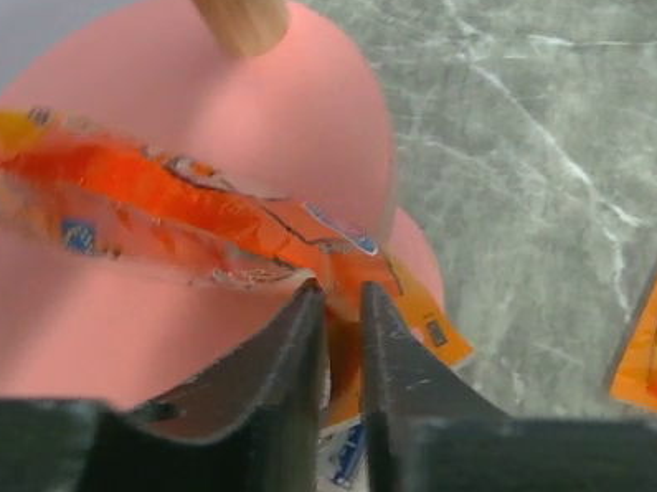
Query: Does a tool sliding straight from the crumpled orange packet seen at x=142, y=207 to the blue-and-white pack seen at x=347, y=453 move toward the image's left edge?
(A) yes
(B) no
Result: (B) no
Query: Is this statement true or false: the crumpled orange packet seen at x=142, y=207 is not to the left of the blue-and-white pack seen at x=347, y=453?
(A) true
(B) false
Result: (B) false
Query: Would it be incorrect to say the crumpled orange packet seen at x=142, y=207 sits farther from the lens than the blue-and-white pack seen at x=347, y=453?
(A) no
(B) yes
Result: (B) yes
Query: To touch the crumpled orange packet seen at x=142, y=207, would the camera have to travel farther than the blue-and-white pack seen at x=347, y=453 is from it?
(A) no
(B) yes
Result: (A) no
